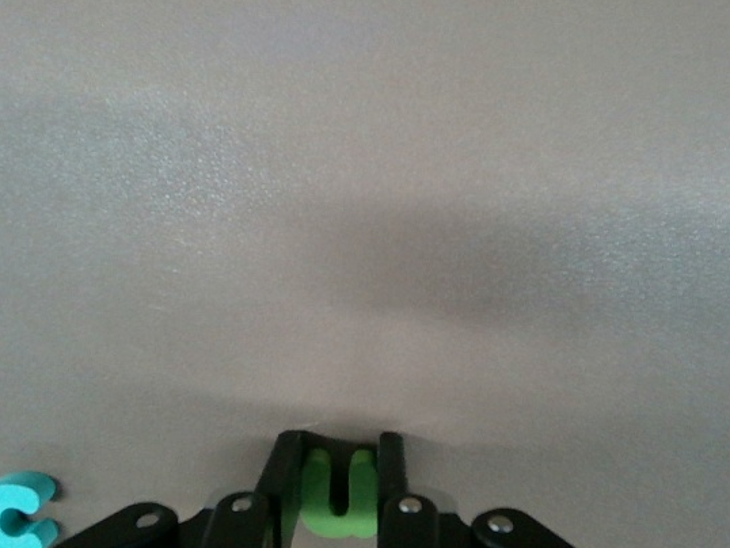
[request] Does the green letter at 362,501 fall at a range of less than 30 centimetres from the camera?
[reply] yes
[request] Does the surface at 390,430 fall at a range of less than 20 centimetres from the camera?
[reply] yes
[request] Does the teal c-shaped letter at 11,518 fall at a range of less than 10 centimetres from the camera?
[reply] no
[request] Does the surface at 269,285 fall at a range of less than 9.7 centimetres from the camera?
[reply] no
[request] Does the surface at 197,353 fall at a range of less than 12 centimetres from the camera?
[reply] no
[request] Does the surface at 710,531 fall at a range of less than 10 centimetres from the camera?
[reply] no
